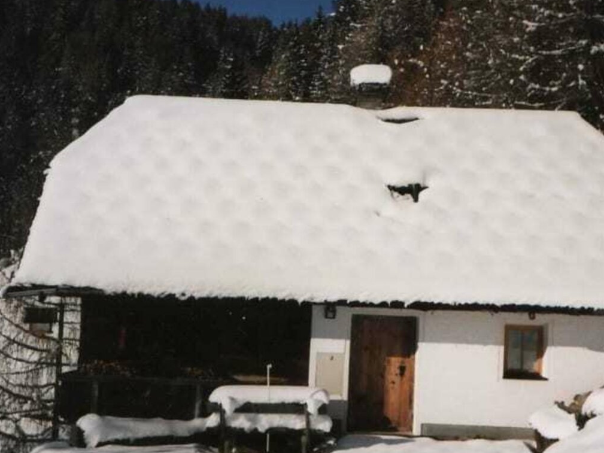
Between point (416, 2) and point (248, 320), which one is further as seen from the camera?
point (416, 2)

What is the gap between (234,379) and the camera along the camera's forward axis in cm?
1187

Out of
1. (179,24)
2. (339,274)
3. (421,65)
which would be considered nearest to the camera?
(339,274)

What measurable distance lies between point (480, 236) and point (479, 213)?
1.90ft

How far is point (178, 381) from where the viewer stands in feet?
37.4

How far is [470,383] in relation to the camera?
463 inches

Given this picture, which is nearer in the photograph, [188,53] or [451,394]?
[451,394]

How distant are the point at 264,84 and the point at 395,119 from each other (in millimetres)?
36996

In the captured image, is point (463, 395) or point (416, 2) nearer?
point (463, 395)

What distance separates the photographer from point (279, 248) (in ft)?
39.5

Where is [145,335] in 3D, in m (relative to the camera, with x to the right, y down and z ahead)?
(-2.54, 1.78, 12.00)

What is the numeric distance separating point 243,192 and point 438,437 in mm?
5332

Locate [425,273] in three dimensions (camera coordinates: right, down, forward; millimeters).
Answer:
(1995, 761, 11610)

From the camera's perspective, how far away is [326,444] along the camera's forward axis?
10.9 metres

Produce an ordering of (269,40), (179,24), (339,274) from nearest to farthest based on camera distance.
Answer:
(339,274), (179,24), (269,40)

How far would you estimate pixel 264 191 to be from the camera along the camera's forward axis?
13.0 meters

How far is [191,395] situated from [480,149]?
706 cm

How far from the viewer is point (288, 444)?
36.0ft

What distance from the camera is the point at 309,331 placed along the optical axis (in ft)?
39.4

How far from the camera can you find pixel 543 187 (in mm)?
13113

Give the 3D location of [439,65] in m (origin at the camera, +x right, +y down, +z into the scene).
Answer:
(5.95, -6.95, 31.26)

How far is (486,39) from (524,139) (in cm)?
1406

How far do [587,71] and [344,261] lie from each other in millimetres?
11775
